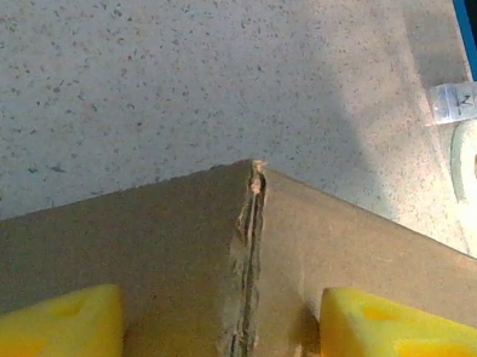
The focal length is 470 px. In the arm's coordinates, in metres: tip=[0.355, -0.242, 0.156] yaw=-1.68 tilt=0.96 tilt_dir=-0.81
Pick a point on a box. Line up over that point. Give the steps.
Box: at (225, 254)
Where the gripper would land: (219, 312)
Gap right in the image ≈ -0.006 m
Gap up in the image ≈ 0.011 m
Image right, in the arm's axes = (cos(yaw), sin(yaw)) = (cos(-1.68), sin(-1.68)) = (-0.109, -0.994)
Image up, in the arm's axes = (-sin(yaw), cos(yaw)) = (0.994, -0.109)
Move = gap right · image right + gap up · image up = -0.006 · (-0.109, -0.994) + 0.011 · (0.994, -0.109) = (0.012, 0.005) m
Target = tip + move = (0.355, -0.242) + (0.012, 0.005) = (0.367, -0.237) m
Length of the move = √(0.012² + 0.005²) = 0.013 m
Already lined up (within 0.02 m)? 0.013 < 0.02, so yes
